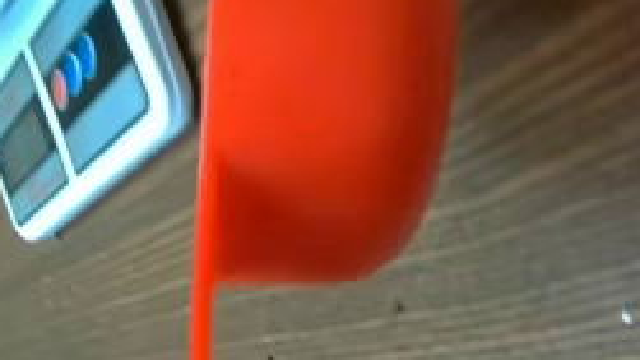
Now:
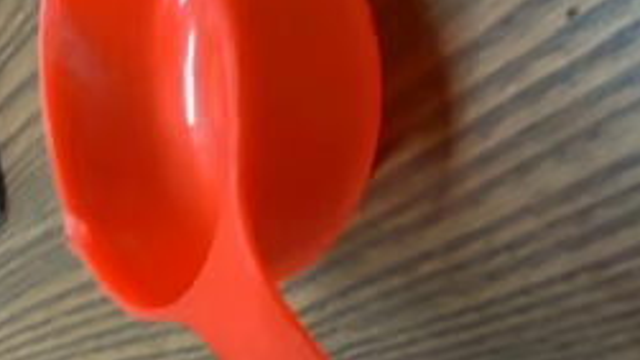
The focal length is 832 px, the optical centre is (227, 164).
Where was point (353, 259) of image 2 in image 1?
[605, 129]
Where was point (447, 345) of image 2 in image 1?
out of view
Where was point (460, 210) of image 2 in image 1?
out of view
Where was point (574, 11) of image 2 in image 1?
out of view
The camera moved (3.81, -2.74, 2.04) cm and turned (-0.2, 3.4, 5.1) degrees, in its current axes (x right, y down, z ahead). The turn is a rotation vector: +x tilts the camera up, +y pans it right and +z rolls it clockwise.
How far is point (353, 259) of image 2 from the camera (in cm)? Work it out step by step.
Same point in image 1: (605, 129)
Lens distortion: small
With the camera's turn undone = (605, 129) rotated by (0.2, -3.4, -5.1) degrees = (542, 96)
Disparity in x = 542 - 353 = 189 px
Pixels from centre = 542 - 227 = 315 px
Depth = (focal length * move right - pixels from centre * move ahead) / disparity = (832 * 3.81 - 315 * 2.04) / 189 = (3169.92 - 642.6) / 189 = 2527.32 / 189 = 13.4 cm
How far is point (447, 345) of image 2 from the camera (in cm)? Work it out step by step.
Same point in image 1: out of view, so can't triangulate
Depth by eye ≈ 11.9 cm
